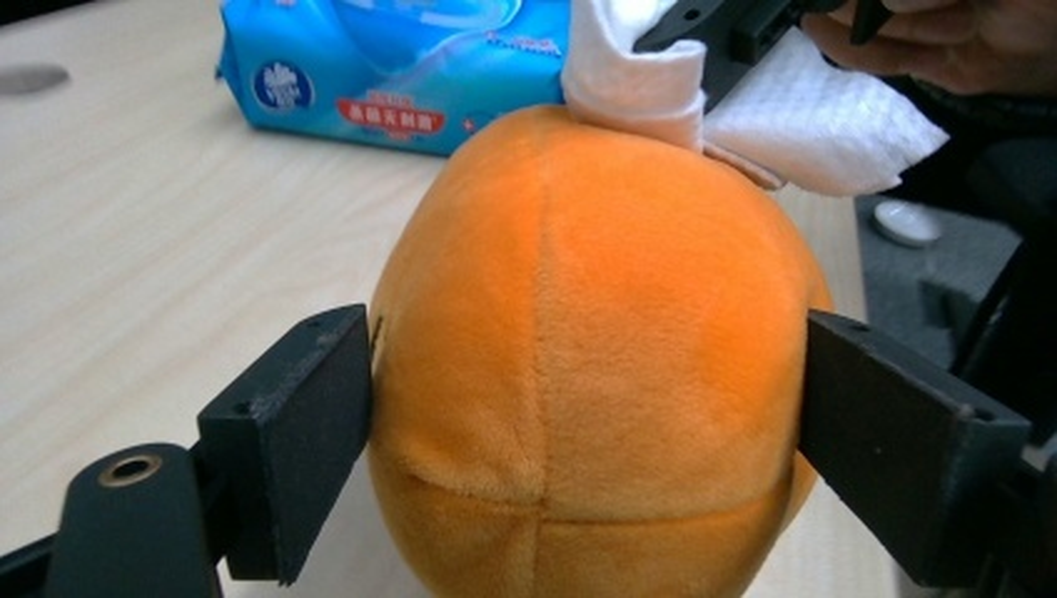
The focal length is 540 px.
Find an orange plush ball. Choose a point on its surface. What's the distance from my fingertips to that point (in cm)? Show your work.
Where the fingertips would meet: at (574, 335), depth ≈ 11.4 cm
Orange plush ball: at (599, 287), depth ≈ 7.5 cm
Forward = object depth - fingertip depth = 7.5 - 11.4 = -3.9 cm
Right of the fingertips ≈ 0.0 cm
Down from the fingertips ≈ -0.9 cm
Distance = √(forward² + right² + down²) = √((-3.9)² + 0.0² + (-0.9)²) = 4.0 cm
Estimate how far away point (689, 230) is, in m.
0.080
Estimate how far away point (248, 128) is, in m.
0.326
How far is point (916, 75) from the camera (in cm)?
18.5
